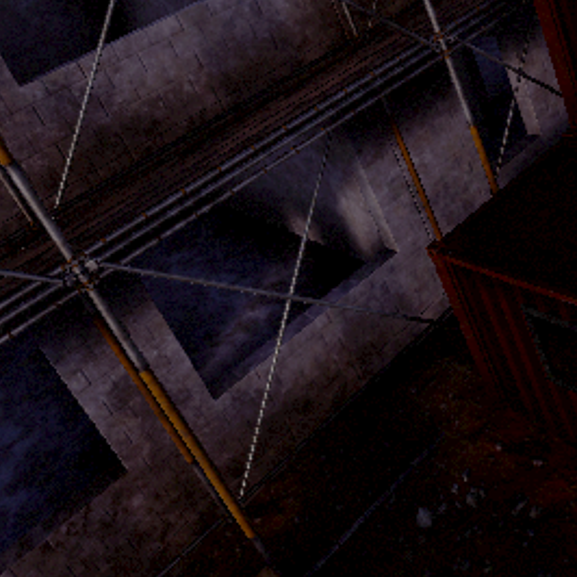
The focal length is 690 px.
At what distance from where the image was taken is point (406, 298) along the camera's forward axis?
958cm

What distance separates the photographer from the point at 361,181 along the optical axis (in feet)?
29.3

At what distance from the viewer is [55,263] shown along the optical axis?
5.82 meters

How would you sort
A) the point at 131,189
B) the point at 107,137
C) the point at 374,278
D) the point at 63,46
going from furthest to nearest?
the point at 63,46
the point at 374,278
the point at 107,137
the point at 131,189

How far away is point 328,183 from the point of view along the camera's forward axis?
427 inches

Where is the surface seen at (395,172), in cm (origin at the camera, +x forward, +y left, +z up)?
(894, -142, 154)

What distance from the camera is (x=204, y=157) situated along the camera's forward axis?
21.5ft

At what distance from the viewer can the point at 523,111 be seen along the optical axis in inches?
397

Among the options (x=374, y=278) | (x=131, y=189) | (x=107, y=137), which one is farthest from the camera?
(x=374, y=278)

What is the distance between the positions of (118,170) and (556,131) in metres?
6.71

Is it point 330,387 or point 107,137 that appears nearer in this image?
point 107,137

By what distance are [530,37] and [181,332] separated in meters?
7.44

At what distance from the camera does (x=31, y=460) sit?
11388 mm

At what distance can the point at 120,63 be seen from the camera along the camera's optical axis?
6.98 metres

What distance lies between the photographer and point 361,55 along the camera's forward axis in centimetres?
727

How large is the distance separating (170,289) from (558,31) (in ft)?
30.0

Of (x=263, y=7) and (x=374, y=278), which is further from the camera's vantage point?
(x=374, y=278)

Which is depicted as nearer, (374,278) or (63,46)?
(374,278)

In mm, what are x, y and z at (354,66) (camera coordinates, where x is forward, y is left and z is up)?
(7007, -689, 2345)

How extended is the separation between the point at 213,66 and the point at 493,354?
426cm

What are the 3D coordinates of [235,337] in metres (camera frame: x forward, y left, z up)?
(11.54, 0.75, -0.65)

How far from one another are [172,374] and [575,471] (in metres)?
4.30

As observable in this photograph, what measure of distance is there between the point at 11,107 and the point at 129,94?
1.05 metres
